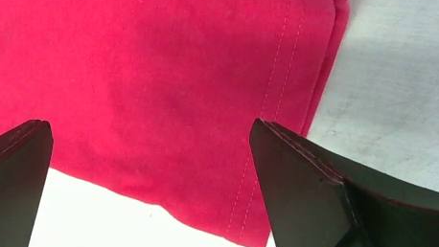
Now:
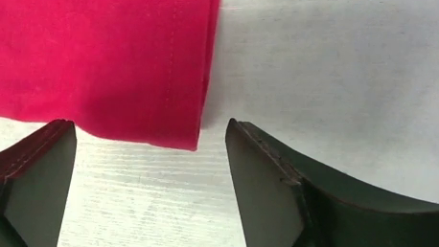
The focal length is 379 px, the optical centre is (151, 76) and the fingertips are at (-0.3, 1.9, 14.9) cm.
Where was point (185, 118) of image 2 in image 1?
[257, 218]
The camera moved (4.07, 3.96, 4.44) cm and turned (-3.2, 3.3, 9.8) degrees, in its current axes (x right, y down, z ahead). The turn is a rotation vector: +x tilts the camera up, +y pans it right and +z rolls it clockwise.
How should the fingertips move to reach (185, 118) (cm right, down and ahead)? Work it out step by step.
Same point in image 1: (257, 218)
Lens distortion: small
With the camera's turn undone = (257, 218) rotated by (3.2, -3.3, -9.8) degrees = (252, 175)
Shift in x = 252 - 185 = 67 px
Pixels from centre = 252 - 151 = 101 px
Depth = (focal length * move right - pixels from centre * move ahead) / shift = (379 * 4.07 - 101 * 4.44) / 67 = (1542.53 - 448.44) / 67 = 1094.09 / 67 = 16.3 cm
Right of the camera = (x - centre x) * depth / focal length = (185 - 151) * 16.3 / 379 = 1.5 cm
Down from the camera = (y - centre y) * depth / focal length = (118 - 76) * 16.3 / 379 = 1.8 cm
From the fingertips = (right, down, depth) - fingertips = (1.5, 1.8, 16.3) - (-0.3, 1.9, 14.9) = (1.8, -0.1, 1.4) cm
Between the fingers? maybe
